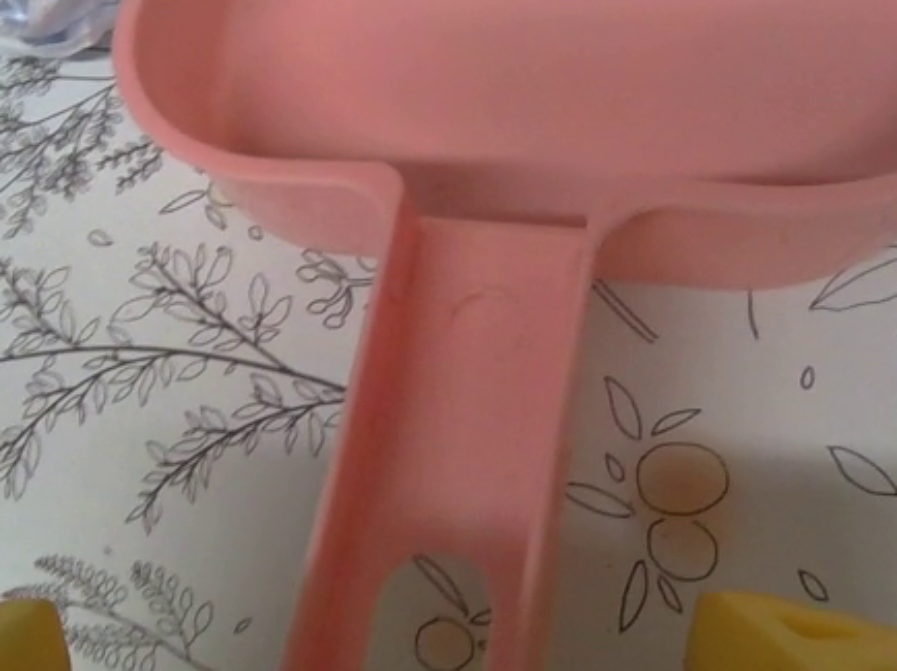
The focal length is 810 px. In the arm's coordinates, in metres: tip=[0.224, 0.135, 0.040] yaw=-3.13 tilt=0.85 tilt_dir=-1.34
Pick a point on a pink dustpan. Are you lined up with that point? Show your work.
Pink dustpan: pixel (534, 65)
Going straight down, the gripper lands at: (424, 638)
Gap right in the picture ≈ 0.025 m
Gap up in the picture ≈ 0.097 m
Picture right, in the arm's axes = (cos(yaw), sin(yaw)) = (cos(-3.13), sin(-3.13)) = (-1.000, -0.012)
Picture up, in the arm's axes = (-sin(yaw), cos(yaw)) = (0.012, -1.000)
Move = gap right × picture right + gap up × picture up = 0.025 × (-1.000, -0.012) + 0.097 × (0.012, -1.000) = (-0.024, -0.097) m
Goal = tip + move = (0.224, 0.135) + (-0.024, -0.097) = (0.200, 0.038) m
Distance to move = √((-0.024)² + (-0.097)²) = 0.100 m
Lined up (within 0.02 m)? 0.100 ≥ 0.02, so no
